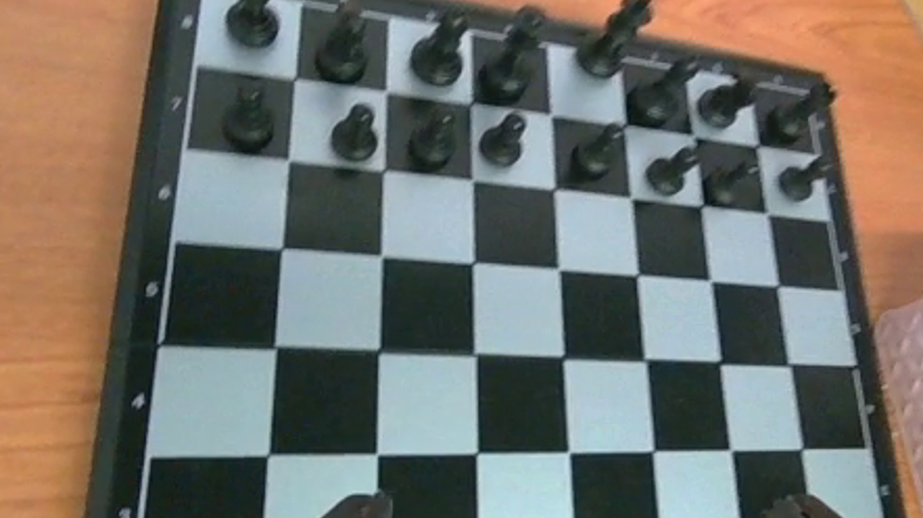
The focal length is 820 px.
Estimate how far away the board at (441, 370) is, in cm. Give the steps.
True span ≈ 27.7 cm
Opposite edges: (114, 325), (885, 433)
Span in pixels = √((885 − 114)² + (433 − 325)²) = 779 px
Distance = focal length × true span ÷ span in pixels = 820 × 27.7 ÷ 779 = 29.2 cm
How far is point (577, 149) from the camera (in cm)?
31.0
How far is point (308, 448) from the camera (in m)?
0.243
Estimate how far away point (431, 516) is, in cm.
24.9
